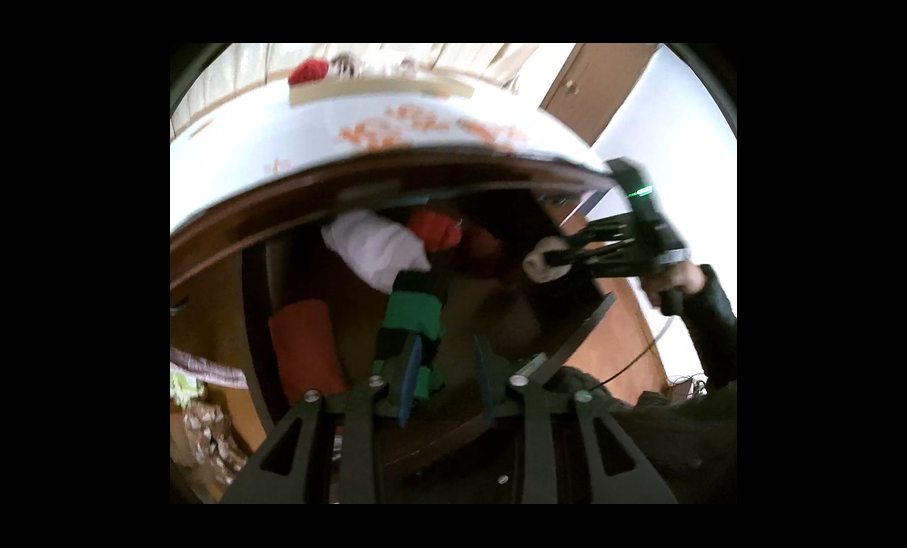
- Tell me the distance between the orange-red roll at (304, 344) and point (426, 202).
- 11.2 inches
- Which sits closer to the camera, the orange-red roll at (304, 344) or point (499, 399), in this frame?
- point (499, 399)
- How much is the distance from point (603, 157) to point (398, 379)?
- 82.4 inches
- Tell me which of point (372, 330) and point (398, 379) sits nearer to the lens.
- point (398, 379)
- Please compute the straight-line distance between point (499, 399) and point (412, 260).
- 8.5 inches
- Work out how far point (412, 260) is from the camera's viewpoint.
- 10.4 inches
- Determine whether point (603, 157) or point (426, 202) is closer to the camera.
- point (426, 202)
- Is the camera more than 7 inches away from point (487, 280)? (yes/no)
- yes
